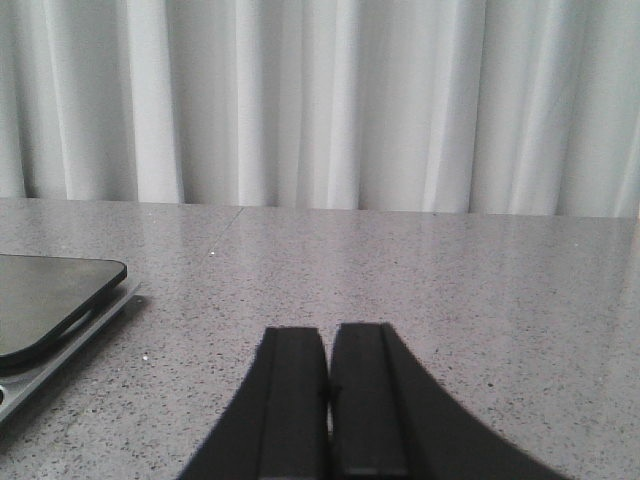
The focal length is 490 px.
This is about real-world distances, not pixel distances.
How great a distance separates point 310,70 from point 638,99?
0.44 metres

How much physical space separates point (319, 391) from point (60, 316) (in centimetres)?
28.2

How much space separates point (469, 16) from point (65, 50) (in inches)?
21.09

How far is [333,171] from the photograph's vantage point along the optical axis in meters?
0.71

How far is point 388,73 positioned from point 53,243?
1.559 feet

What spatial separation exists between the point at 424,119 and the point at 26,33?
0.57m

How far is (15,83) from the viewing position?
714mm

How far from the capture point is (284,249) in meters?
0.54

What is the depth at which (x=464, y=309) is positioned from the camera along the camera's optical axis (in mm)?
411

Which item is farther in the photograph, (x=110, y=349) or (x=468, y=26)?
(x=468, y=26)

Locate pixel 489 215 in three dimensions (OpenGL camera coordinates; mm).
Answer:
(240, 18, -689)

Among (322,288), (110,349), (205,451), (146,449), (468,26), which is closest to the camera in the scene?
(205,451)

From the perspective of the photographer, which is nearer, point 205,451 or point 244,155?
point 205,451

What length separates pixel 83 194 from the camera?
0.74 m

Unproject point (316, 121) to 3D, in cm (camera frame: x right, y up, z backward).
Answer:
(-0.1, 15.4, -71.1)

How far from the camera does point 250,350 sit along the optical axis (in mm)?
346

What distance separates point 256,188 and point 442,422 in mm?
669

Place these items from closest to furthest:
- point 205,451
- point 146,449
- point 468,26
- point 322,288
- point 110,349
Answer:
point 205,451 → point 146,449 → point 110,349 → point 322,288 → point 468,26

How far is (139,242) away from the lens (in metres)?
0.56

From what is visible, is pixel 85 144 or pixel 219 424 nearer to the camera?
pixel 219 424

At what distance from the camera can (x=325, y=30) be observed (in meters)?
0.67

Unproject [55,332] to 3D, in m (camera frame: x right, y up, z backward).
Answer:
(-0.157, -0.062, -0.297)

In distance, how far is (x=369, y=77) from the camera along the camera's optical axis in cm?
69.1
